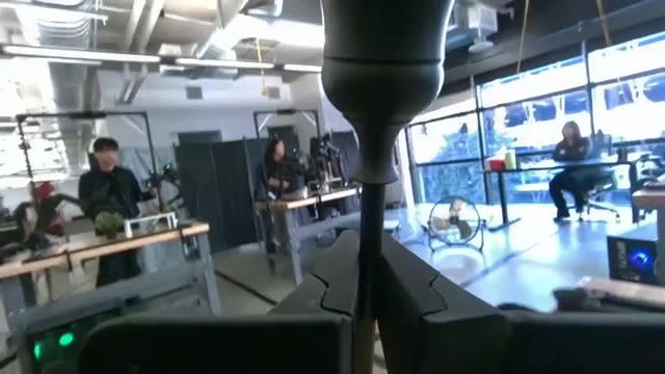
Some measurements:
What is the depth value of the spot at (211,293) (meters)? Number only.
3.004
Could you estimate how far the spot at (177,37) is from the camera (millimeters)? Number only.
4034
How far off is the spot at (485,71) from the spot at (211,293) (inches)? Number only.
172.5
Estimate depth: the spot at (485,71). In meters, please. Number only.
4.594
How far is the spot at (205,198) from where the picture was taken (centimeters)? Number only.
469.3
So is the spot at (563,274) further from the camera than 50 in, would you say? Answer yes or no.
Yes
